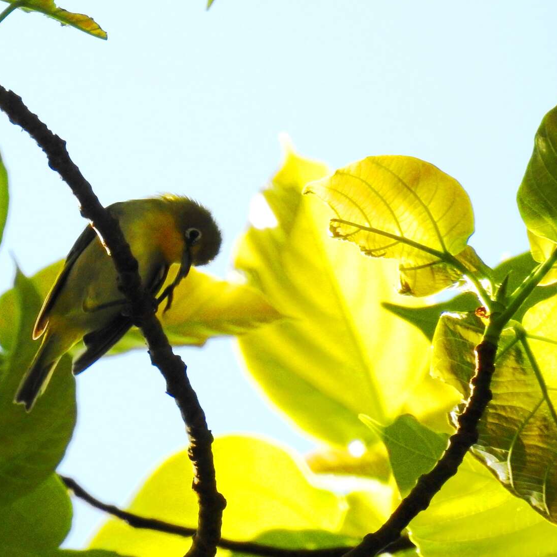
A grasp on the small bird at (99, 290) requires a jaw opening of about 0.04 m.
The length of the small bird at (99, 290) is about 0.10 m.
